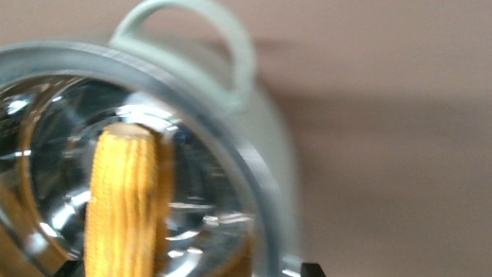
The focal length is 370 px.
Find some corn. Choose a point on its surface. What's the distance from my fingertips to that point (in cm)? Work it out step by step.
Where the fingertips would meet: pixel (196, 271), depth: about 16.4 cm
Corn: pixel (122, 210), depth: about 23.3 cm
Ahead = object depth - fingertip depth = 23.3 - 16.4 = 6.9 cm
Right of the fingertips: about -5.2 cm
Down from the fingertips: about -1.4 cm
Distance = sqrt(ahead^2 + right^2 + down^2) = sqrt(6.9^2 + (-5.2)^2 + (-1.4)^2) = 8.8 cm
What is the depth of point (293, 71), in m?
0.287
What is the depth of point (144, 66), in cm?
16.8
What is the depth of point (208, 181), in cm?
26.9
